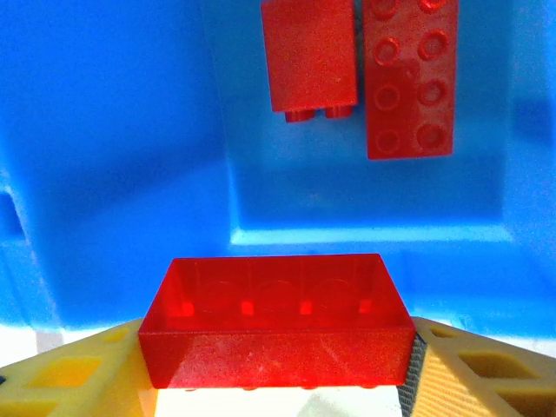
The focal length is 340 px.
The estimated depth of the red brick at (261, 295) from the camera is 86 mm.
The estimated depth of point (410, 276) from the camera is 127 mm.
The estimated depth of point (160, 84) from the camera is 125 mm.
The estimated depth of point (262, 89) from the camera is 161 mm.
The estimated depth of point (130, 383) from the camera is 75 mm.
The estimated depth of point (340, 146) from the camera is 159 mm.
